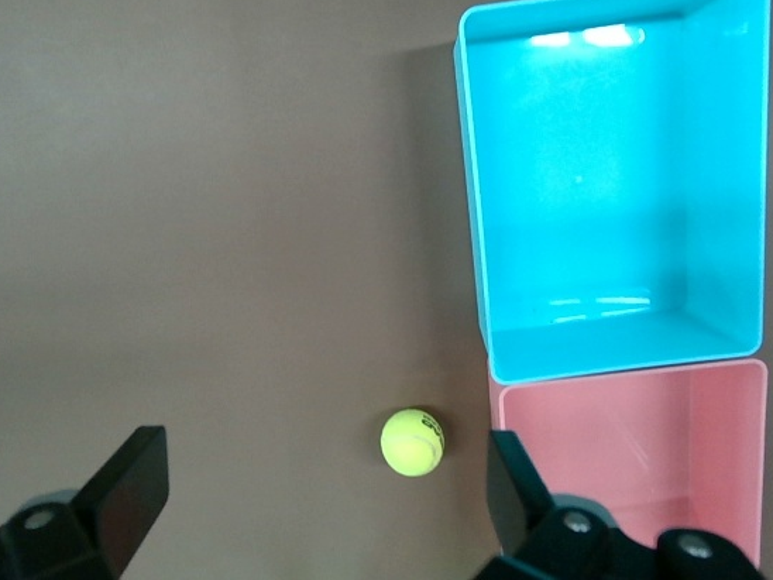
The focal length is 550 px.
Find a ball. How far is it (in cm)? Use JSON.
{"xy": [411, 443], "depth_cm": 53.5}
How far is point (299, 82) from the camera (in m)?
0.52
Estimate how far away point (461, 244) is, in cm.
55.0
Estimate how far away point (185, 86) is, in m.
0.52
